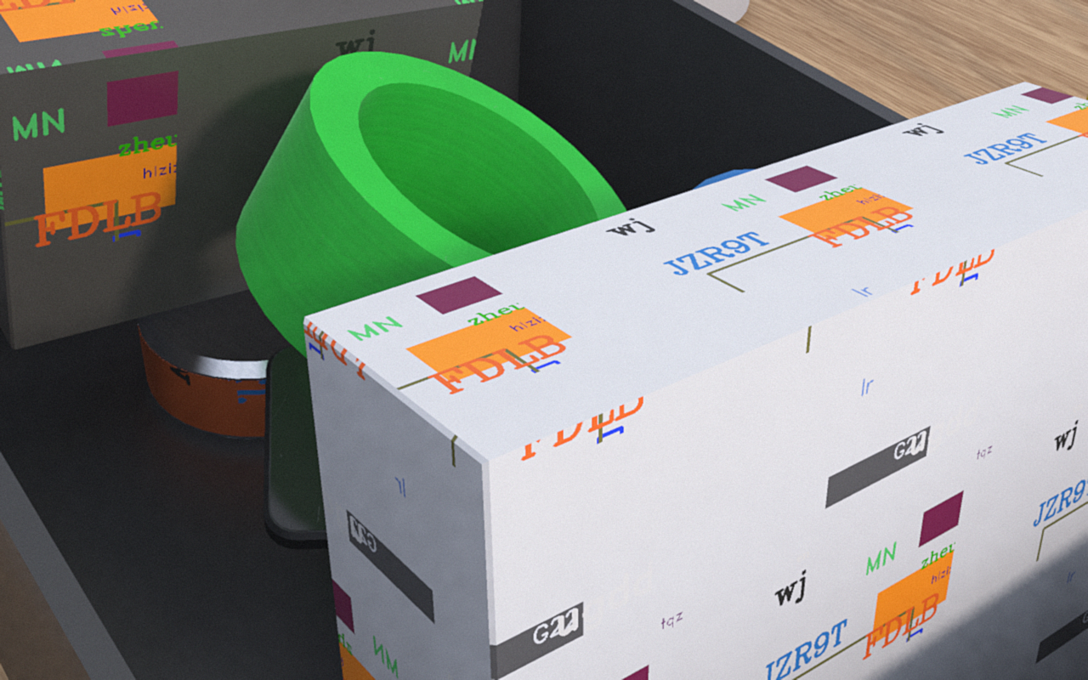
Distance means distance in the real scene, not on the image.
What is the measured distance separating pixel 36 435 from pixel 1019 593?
0.33m

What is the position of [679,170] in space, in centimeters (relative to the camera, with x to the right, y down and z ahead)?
(5.4, -6.7, 54.1)

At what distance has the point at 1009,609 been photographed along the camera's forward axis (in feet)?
1.12

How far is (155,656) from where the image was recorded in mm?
406

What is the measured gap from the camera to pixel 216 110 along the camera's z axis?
1.331 ft

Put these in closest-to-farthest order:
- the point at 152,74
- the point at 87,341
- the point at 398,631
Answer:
the point at 398,631
the point at 152,74
the point at 87,341

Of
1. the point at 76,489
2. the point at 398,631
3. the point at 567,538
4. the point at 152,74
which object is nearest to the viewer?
the point at 567,538

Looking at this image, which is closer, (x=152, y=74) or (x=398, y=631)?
(x=398, y=631)

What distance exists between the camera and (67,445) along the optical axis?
0.48 metres

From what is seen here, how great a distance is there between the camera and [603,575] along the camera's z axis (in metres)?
0.24

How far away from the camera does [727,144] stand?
0.51 m

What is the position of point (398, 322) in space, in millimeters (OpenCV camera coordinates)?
(-26, -3, 248)

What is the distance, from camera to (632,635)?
0.816ft

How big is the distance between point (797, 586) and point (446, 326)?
0.09 meters

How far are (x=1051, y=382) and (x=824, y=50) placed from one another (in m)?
0.48

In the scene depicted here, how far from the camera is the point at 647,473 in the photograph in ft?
0.77

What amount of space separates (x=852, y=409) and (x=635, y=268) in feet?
0.16

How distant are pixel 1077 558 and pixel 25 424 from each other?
1.138 feet

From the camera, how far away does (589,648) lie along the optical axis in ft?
0.80

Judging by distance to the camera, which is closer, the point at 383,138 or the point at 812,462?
the point at 812,462

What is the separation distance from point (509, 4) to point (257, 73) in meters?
0.21

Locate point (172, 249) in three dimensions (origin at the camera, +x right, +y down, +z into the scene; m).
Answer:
(-0.117, -0.028, 0.431)
